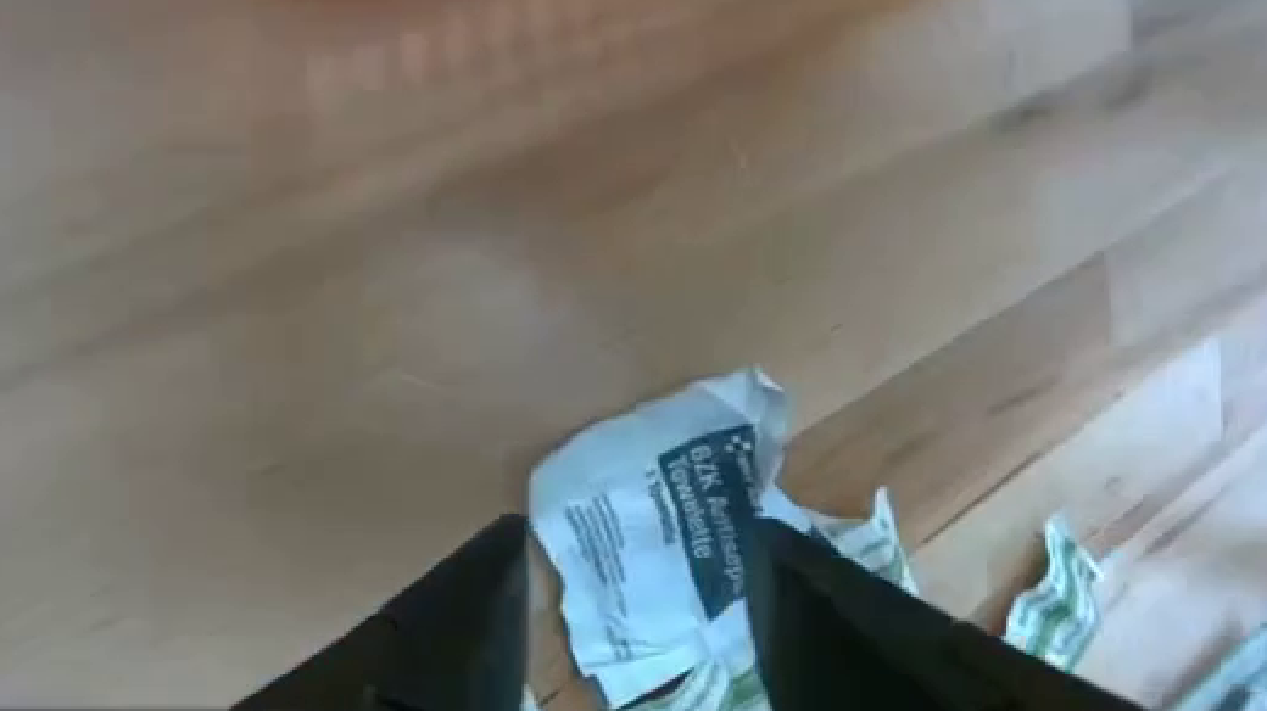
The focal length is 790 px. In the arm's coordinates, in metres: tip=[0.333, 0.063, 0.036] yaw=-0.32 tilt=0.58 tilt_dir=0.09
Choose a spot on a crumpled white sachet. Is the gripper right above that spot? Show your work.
Crumpled white sachet: pixel (661, 522)
Going straight down, the gripper lands at: (533, 511)
Gap right in the picture: about 0.026 m
Gap up in the picture: about -0.005 m
Picture right, in the arm's axes = (cos(yaw), sin(yaw)) = (cos(-0.32), sin(-0.32)) = (0.949, -0.315)
Picture up, in the arm's axes = (-sin(yaw), cos(yaw)) = (0.315, 0.949)
Move = gap right * picture right + gap up * picture up = 0.026 * (0.949, -0.315) + (-0.005) * (0.315, 0.949) = (0.023, -0.013) m
New position = tip + move = (0.333, 0.063) + (0.023, -0.013) = (0.356, 0.050) m
Distance to move = sqrt(0.023^2 + (-0.013)^2) = 0.026 m
Lined up (within 0.02 m)? 0.026 >= 0.02, so no
